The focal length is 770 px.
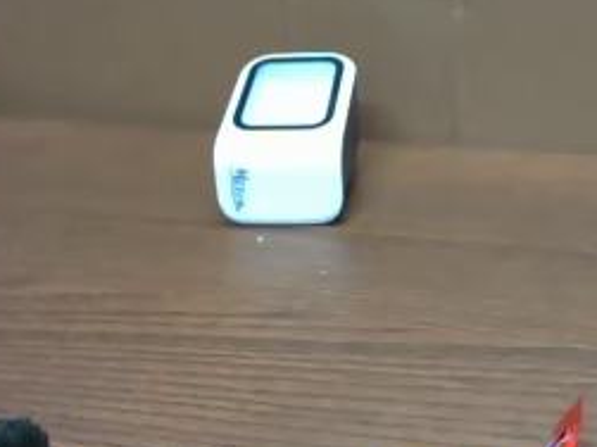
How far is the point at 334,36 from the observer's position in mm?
638

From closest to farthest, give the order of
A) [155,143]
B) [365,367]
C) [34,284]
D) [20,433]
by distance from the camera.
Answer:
1. [20,433]
2. [365,367]
3. [34,284]
4. [155,143]

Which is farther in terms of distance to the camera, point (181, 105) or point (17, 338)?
point (181, 105)

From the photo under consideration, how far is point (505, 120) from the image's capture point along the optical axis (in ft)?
1.987

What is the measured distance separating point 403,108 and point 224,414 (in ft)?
1.122

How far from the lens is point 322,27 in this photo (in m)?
0.638

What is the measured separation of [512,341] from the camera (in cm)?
39.7

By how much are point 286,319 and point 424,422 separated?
0.115 m

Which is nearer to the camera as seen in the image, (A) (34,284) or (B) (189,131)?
(A) (34,284)

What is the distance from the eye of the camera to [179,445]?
36.9cm

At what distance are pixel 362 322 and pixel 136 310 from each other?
135 mm

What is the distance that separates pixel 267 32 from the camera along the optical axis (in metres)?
0.662

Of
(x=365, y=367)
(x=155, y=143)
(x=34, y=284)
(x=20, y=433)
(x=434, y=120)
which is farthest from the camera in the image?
(x=155, y=143)

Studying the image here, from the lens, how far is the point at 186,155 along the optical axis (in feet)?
2.216

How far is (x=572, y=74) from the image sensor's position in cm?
56.5

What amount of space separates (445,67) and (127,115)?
1.065ft

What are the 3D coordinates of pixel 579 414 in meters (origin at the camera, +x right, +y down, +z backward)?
(0.117, 0.080, -0.312)

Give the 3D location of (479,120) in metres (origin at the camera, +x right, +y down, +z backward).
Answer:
(0.148, -0.085, -0.616)

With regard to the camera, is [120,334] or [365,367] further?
[120,334]

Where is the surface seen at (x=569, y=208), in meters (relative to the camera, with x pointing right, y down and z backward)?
(0.187, -0.010, -0.511)

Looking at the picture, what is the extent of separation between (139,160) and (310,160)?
215mm

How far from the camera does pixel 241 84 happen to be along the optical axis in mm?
572

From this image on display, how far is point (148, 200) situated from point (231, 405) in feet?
0.840
